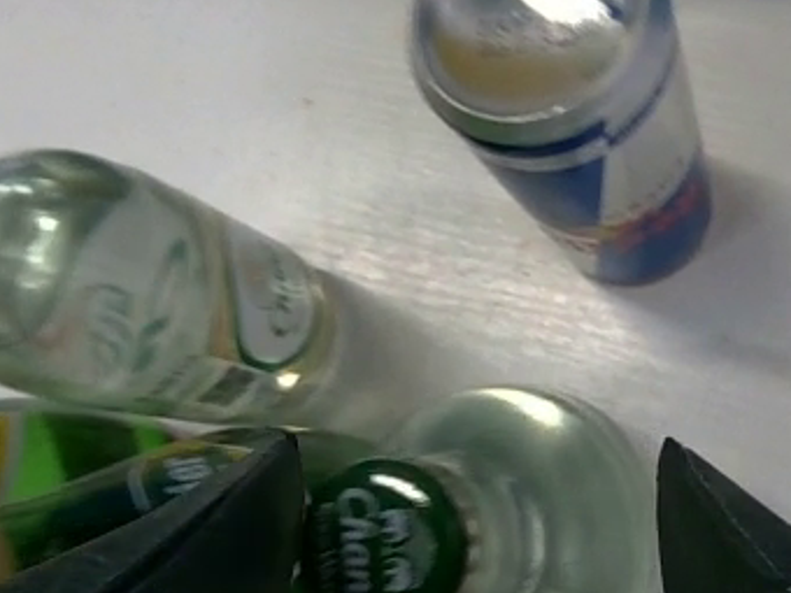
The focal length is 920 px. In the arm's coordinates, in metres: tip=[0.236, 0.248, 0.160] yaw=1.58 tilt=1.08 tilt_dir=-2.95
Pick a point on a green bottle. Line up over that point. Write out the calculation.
Green bottle: at (1, 477)
Spot straight below the gripper: (474, 468)
Gap right in the picture ≈ -0.143 m
Gap up in the picture ≈ 0.001 m
Picture right, in the arm's axes = (cos(yaw), sin(yaw)) = (cos(1.58), sin(1.58)) = (-0.009, 1.000)
Picture up, in the arm's axes = (-sin(yaw), cos(yaw)) = (-1.000, -0.009)
Move = gap right · picture right + gap up · picture up = -0.143 · (-0.009, 1.000) + 0.001 · (-1.000, -0.009) = (0.000, -0.143) m
Target = tip + move = (0.236, 0.248) + (0.000, -0.143) = (0.236, 0.105) m
Distance to move = √(0.000² + (-0.143)²) = 0.143 m
Lined up already (within 0.02 m)? 0.143 ≥ 0.02, so no
